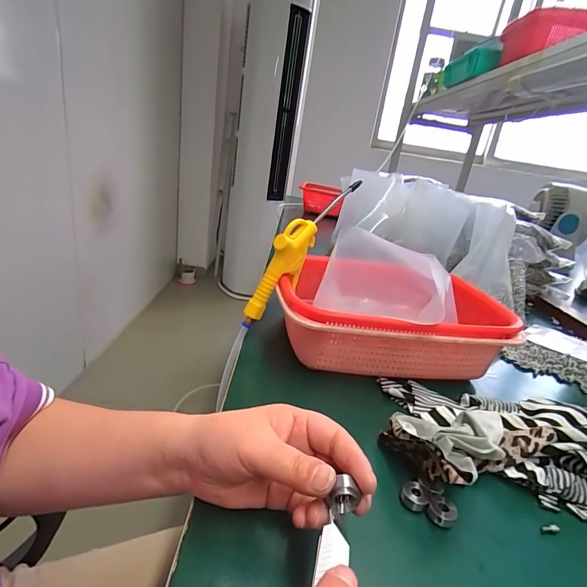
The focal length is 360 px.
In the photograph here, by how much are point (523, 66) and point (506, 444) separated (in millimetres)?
761

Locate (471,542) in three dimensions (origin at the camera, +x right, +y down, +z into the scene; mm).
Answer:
(126, 176, 255)

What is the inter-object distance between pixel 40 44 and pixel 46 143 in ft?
1.126

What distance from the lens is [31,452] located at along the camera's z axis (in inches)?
10.62

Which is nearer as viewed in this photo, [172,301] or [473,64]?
[473,64]

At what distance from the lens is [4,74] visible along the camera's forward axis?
1325mm

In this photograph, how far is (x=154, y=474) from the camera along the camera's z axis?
0.251 metres

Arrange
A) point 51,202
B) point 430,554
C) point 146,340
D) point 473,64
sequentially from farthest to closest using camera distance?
1. point 146,340
2. point 51,202
3. point 473,64
4. point 430,554

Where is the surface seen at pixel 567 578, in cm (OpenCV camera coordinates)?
(18.5, 19.2, 24.3)

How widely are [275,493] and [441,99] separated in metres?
1.318

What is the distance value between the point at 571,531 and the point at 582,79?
2.095 feet

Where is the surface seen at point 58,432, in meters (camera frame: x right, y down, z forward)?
(-0.183, 0.107, 0.280)

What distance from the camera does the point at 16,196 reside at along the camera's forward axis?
156.2 centimetres

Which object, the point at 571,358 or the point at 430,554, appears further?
the point at 571,358

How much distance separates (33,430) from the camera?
0.281m

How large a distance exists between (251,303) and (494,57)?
0.884m

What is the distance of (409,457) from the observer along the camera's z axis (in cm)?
31.1

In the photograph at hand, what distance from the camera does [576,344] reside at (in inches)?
23.68

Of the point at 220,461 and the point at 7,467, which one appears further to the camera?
the point at 7,467

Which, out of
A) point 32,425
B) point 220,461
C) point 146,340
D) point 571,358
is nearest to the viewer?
point 220,461

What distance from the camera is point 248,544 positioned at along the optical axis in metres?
0.229

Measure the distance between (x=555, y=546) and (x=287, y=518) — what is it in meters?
0.198

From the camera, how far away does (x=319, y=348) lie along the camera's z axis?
1.294 ft
